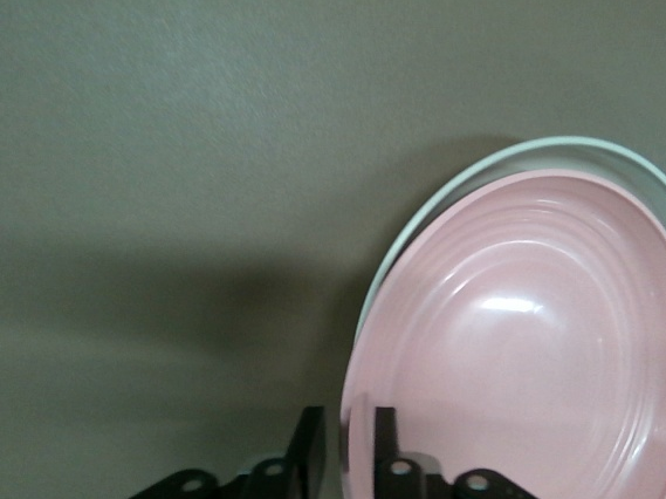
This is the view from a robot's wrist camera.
Left or right: which way must the jaws travel to line up with the pink plate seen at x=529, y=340?
(1) right
(2) left
1
Moving forward 2 cm along where it's aimed, does the hand stay short of the pink plate?
(1) Yes
(2) No
1
Looking through the gripper camera, what's the vertical distance between the gripper's aim line and the pink plate?
(1) 2.7 cm down
(2) 2.7 cm up
2
